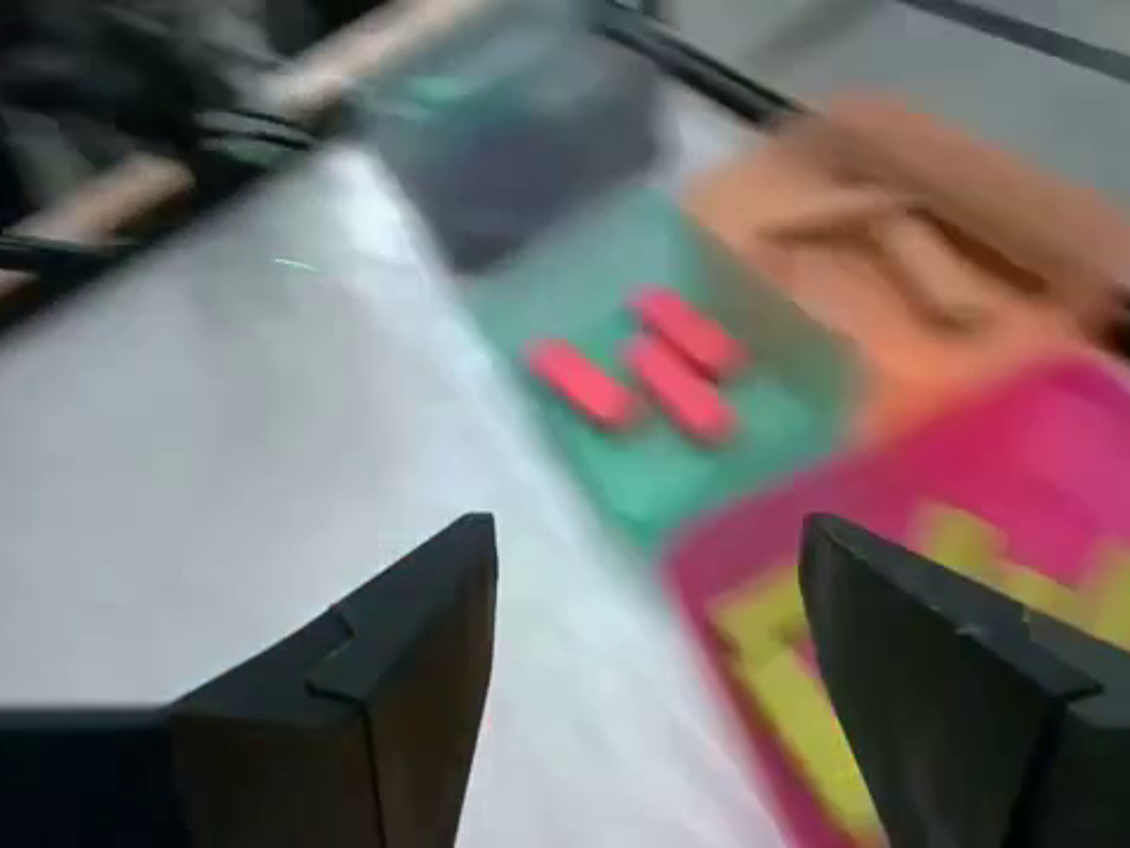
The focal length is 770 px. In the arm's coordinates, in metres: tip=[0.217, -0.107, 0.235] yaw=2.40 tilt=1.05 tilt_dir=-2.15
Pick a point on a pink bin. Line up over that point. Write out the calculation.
Pink bin: pixel (1051, 460)
Where the gripper would land: (760, 847)
Offset right in the image ≈ 0.149 m
Offset up in the image ≈ 0.143 m
Image right, in the arm's axes = (cos(yaw), sin(yaw)) = (cos(2.40), sin(2.40)) = (-0.737, 0.675)
Image up, in the arm's axes = (-sin(yaw), cos(yaw)) = (-0.675, -0.737)
Move = offset right × image right + offset up × image up = 0.149 × (-0.737, 0.675) + 0.143 × (-0.675, -0.737) = (-0.206, -0.005) m
Goal = tip + move = (0.217, -0.107) + (-0.206, -0.005) = (0.011, -0.112) m
Distance to move = √((-0.206)² + (-0.005)²) = 0.206 m
Lined up before the move (within 0.02 m)? 0.206 ≥ 0.02, so no
